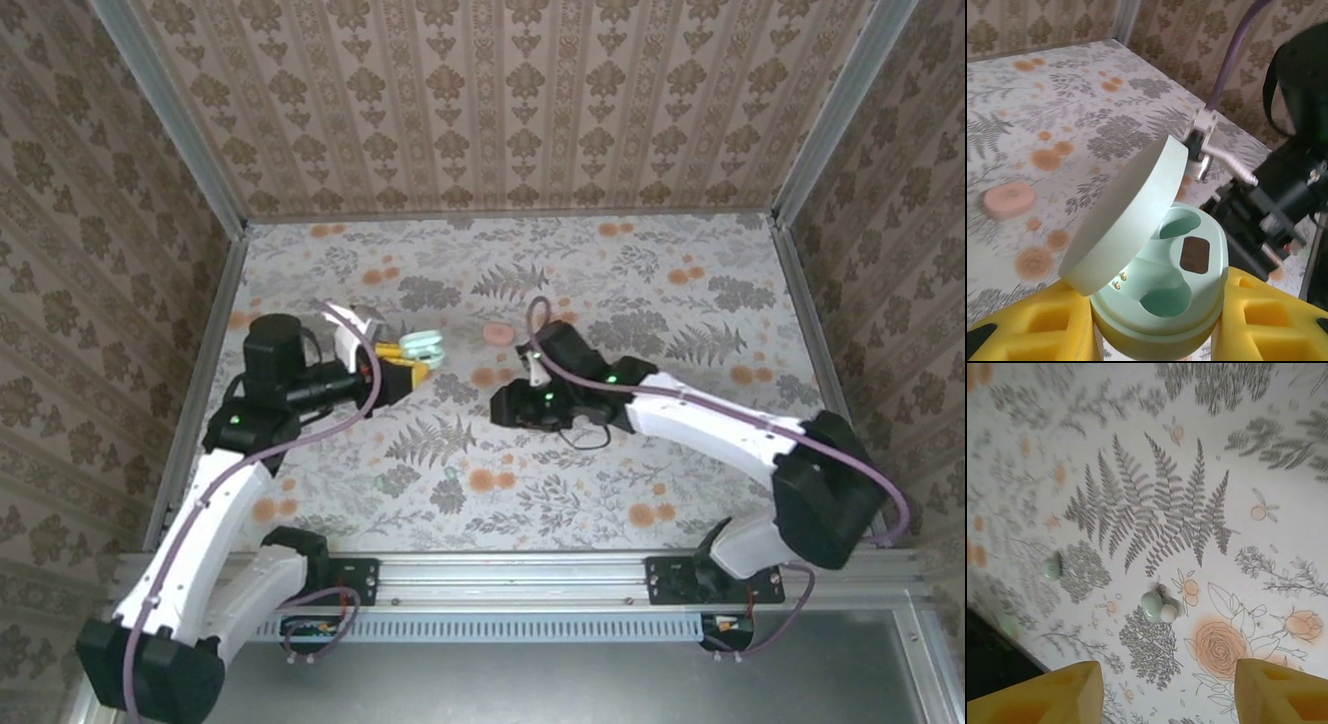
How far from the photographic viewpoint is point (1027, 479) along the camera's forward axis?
33.4 centimetres

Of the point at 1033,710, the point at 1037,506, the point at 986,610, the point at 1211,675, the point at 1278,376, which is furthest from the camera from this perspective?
the point at 986,610

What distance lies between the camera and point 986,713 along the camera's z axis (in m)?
0.066

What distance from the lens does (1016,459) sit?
34.4 cm

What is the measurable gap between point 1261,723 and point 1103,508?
0.220 m

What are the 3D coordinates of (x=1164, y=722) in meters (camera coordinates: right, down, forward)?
(0.013, 0.135, 0.258)

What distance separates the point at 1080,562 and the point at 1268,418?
0.189 meters

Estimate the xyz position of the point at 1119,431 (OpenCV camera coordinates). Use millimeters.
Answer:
(-20, -81, 252)

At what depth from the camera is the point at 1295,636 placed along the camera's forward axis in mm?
185

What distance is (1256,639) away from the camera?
0.201 metres

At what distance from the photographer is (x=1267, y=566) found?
0.191m

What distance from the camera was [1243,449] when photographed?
7.56 inches

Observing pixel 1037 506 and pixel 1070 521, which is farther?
pixel 1037 506

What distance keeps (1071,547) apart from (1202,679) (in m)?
0.154

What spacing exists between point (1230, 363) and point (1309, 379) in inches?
1.85

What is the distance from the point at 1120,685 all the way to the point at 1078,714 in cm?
22.9

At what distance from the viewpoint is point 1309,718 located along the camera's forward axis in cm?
7.1

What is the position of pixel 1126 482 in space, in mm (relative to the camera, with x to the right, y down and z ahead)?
(-15, -44, 253)

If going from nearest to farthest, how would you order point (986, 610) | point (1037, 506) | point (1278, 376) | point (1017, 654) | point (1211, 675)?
point (1278, 376), point (1211, 675), point (1037, 506), point (1017, 654), point (986, 610)

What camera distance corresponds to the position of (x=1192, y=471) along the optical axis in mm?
215

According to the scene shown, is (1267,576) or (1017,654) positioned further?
(1017,654)

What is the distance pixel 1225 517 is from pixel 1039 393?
0.684ft

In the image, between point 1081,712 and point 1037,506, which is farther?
point 1037,506
